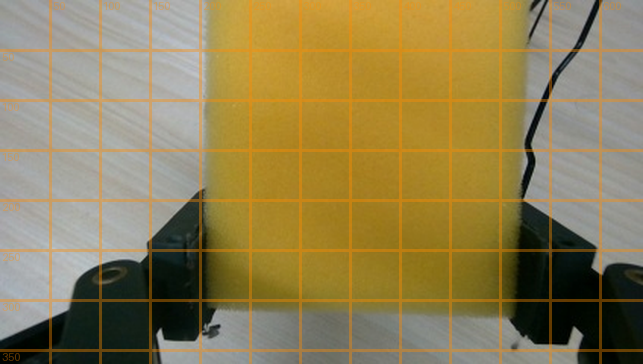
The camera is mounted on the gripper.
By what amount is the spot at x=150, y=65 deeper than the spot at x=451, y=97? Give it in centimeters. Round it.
~15 cm
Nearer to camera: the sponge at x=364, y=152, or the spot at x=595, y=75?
the sponge at x=364, y=152
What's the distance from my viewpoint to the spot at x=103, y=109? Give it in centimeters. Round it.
~21 cm
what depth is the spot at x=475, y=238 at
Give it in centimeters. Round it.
~7 cm
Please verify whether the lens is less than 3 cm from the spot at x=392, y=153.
no
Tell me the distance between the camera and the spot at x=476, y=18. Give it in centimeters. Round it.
~7 cm
